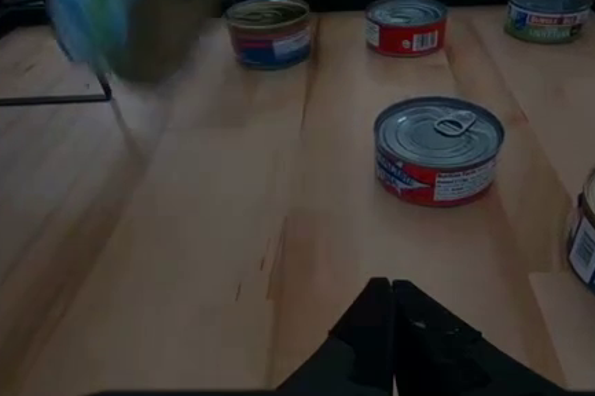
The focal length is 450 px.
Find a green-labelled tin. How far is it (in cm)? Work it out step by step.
Position in the image: (550, 8)
Endpoints: (509, 9), (587, 18)
Apparent size = √((587 − 509)² + (18 − 9)²) = 79 px
Physical size ≈ 7.8 cm
Depth = focal length × physical size ÷ apparent size = 450 × 7.8 ÷ 79 = 44.4 cm
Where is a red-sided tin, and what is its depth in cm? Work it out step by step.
Position in the image: (406, 19)
Endpoints: (366, 26), (444, 26)
Apparent size = 444 − 366 = 78 px
Physical size ≈ 7.9 cm
Depth = focal length × physical size ÷ apparent size = 450 × 7.9 ÷ 78 = 45.6 cm
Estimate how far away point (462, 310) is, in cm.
23.1
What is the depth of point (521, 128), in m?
0.35
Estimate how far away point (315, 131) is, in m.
0.36
